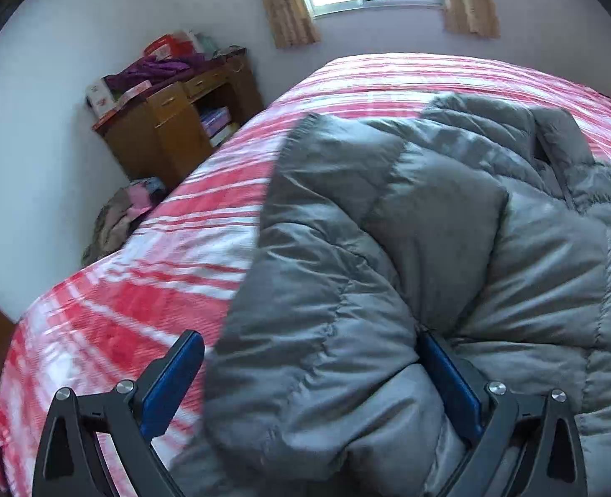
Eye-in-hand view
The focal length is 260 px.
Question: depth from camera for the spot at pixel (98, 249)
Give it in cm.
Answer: About 116.7cm

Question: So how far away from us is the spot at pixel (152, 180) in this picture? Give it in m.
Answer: About 1.313m

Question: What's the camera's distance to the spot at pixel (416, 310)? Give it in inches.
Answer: About 4.0in

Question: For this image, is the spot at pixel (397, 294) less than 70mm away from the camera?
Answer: No

